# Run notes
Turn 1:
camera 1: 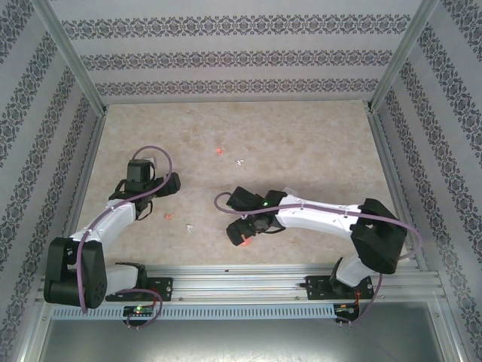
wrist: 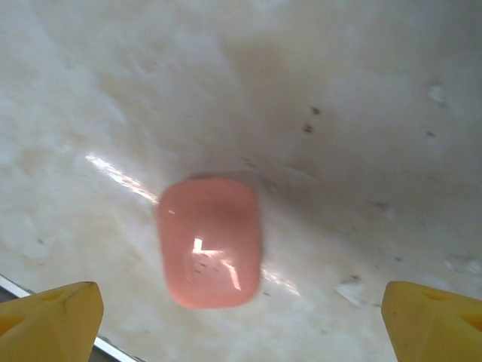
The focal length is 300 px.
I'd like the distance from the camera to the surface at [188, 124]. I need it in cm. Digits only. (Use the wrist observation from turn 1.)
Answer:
13.6
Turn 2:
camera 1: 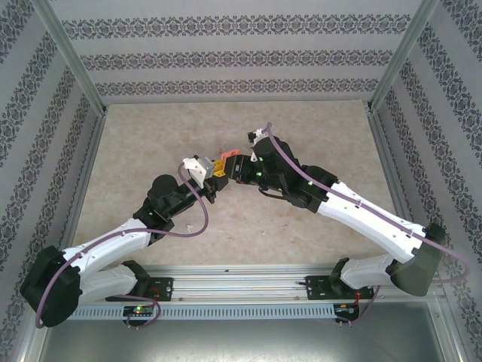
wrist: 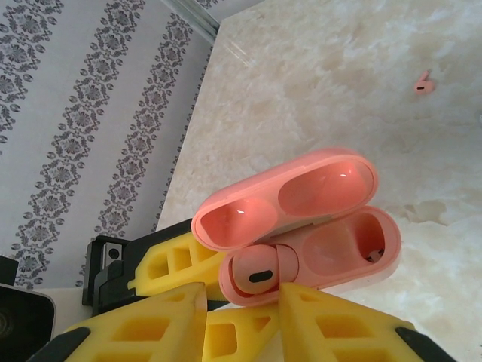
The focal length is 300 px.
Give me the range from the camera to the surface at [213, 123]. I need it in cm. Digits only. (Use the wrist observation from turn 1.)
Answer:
13.5
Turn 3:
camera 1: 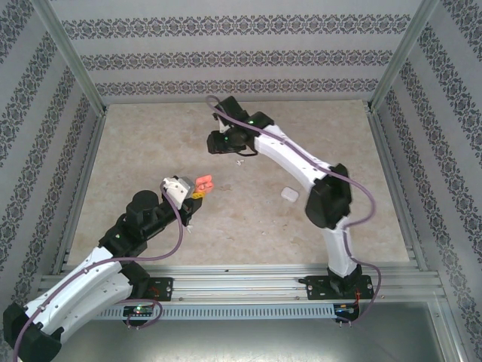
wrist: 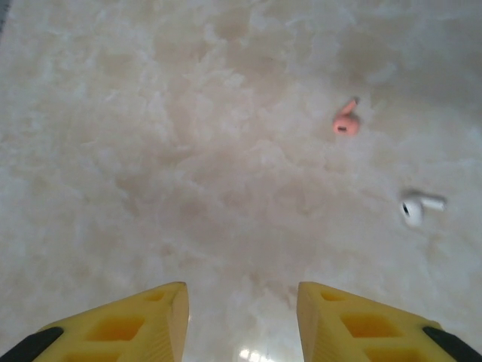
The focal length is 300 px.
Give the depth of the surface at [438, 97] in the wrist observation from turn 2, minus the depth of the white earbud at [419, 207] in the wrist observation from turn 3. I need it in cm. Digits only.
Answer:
12.4
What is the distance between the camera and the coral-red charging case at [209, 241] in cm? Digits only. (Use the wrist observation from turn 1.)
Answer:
13.5
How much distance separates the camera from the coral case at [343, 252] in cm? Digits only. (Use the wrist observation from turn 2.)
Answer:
9.5
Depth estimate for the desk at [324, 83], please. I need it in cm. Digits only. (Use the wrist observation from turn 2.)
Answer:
47.1
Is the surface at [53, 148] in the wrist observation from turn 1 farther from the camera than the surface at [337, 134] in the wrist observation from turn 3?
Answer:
no
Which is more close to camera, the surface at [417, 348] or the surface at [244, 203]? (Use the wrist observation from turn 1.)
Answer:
surface at [417, 348]
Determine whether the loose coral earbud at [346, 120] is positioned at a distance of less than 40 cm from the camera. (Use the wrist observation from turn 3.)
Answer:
yes
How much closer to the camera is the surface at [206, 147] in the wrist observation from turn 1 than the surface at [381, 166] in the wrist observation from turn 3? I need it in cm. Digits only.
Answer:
10.8
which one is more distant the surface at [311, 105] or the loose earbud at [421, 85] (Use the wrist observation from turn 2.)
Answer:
surface at [311, 105]
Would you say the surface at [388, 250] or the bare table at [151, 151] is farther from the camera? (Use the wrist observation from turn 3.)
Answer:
bare table at [151, 151]
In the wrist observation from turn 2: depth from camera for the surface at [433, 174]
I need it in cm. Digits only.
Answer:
32.9
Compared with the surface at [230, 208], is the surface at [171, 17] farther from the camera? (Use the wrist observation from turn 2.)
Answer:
yes
